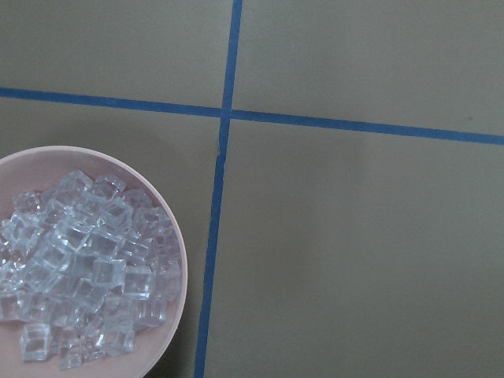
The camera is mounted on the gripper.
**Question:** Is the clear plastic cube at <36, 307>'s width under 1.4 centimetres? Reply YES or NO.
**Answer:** NO

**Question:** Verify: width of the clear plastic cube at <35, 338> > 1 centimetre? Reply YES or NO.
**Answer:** YES

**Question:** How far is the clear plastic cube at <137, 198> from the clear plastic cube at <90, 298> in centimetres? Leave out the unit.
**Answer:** 9.5

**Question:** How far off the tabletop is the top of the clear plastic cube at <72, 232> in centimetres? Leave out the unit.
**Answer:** 6.0

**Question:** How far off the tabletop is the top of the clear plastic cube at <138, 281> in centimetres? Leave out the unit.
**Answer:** 5.8

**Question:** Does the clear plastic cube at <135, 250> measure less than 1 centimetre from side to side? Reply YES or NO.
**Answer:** NO

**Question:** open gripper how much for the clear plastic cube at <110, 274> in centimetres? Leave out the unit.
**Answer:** 2.7

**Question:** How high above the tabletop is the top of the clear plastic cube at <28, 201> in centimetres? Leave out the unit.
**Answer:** 5.2

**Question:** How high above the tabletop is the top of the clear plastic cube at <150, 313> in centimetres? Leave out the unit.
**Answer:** 5.2

